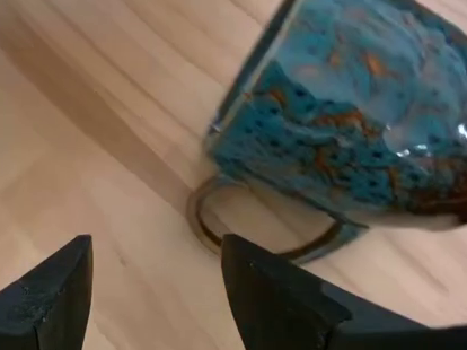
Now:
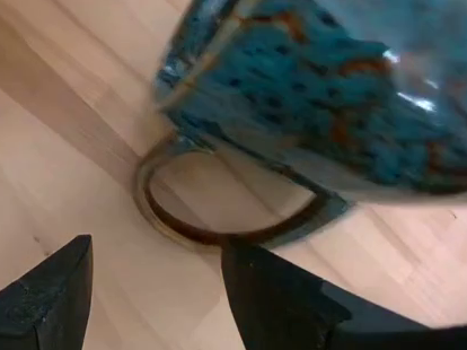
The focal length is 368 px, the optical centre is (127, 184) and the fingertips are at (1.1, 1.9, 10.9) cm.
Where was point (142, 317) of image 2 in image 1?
[198, 323]
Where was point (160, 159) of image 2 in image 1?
[205, 191]
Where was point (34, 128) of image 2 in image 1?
[119, 170]
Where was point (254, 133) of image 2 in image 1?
[266, 165]
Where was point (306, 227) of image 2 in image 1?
[326, 247]
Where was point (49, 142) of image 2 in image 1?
[128, 181]
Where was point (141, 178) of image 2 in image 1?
[192, 206]
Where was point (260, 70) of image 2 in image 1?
[262, 123]
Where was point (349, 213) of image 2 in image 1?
[362, 236]
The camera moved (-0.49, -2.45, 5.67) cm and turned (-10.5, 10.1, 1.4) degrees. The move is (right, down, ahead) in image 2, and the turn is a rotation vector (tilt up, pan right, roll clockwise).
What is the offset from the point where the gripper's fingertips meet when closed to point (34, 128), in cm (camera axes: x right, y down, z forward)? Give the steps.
In image 1: (119, 170)
Lens distortion: small
With the camera's turn undone = (119, 170) rotated by (10.5, -10.1, -1.4) degrees = (51, 101)
Parallax in y = 101 − 128 = -27 px
Pixels from centre = 101 − 184 = -83 px
Depth = (focal length × move down − pixels from centre × move ahead) / parallax = (368 × (-2.45) − (-83) × 5.67) / (-27) = (-901.6 − (-470.61)) / (-27) = -430.99 / (-27) = 16.0 cm
Right of the camera = (x − centre x) × depth / focal length = (34 − 127) × 16.0 / 368 = -4.0 cm
Down from the camera = (y − centre y) × depth / focal length = (128 − 184) × 16.0 / 368 = -2.4 cm
From the fingertips = (right, down, depth) − fingertips = (-4.0, -2.4, 16.0) − (1.1, 1.9, 10.9) = (-5.1, -4.3, 5.1) cm
Between the fingers? no
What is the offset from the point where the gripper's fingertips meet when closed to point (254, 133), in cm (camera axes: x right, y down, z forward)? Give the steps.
In image 1: (266, 165)
Lens distortion: small
With the camera's turn undone = (266, 165) rotated by (10.5, -10.1, -1.4) degrees = (197, 96)
Parallax in x = 197 − 254 = -57 px
Pixels from centre = 197 − 127 = 70 px
Depth = (focal length × move right − pixels from centre × move ahead) / parallax = (368 × (-0.49) − 70 × 5.67) / (-57) = (-180.32 − 396.9) / (-57) = -577.22 / (-57) = 10.1 cm
Right of the camera = (x − centre x) × depth / focal length = (254 − 127) × 10.1 / 368 = 3.5 cm
Down from the camera = (y − centre y) × depth / focal length = (133 − 184) × 10.1 / 368 = -1.4 cm
From the fingertips = (right, down, depth) − fingertips = (3.5, -1.4, 10.1) − (1.1, 1.9, 10.9) = (2.4, -3.3, -0.8) cm
Between the fingers? no
